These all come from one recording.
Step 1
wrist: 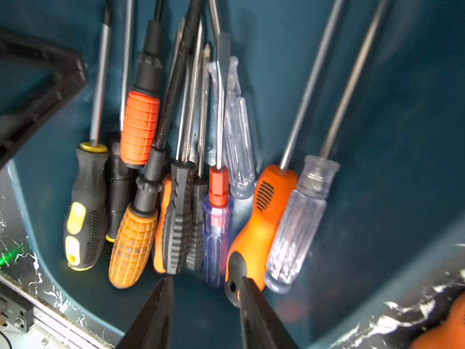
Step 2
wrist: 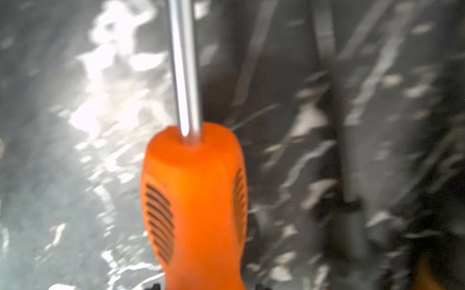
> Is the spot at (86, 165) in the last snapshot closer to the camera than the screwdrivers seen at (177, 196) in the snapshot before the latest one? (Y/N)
Y
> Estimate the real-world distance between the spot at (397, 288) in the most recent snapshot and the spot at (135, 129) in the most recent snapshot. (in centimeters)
9.4
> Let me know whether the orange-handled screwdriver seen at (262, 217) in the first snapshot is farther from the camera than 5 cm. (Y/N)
Y
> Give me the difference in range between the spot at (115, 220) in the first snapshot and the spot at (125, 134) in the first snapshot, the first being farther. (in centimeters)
2.4
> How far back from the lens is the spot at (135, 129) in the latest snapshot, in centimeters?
7.3
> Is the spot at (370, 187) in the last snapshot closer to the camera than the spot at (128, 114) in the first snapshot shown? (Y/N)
Y
